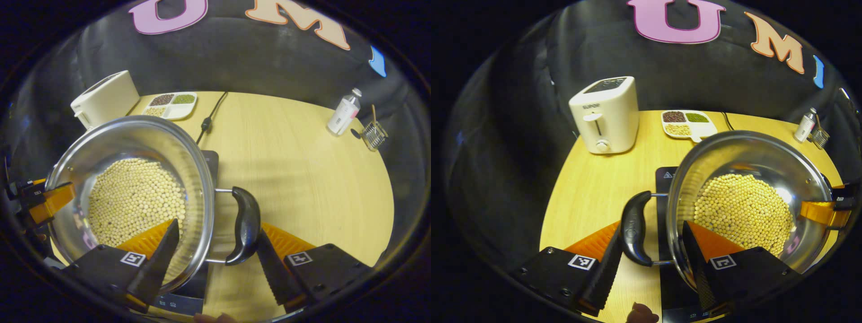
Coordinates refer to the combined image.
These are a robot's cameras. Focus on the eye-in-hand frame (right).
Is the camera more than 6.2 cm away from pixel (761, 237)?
yes
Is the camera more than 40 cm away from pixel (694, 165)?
no
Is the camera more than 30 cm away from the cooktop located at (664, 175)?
no
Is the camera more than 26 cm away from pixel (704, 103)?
yes
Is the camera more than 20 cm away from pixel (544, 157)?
yes
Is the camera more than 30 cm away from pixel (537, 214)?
yes
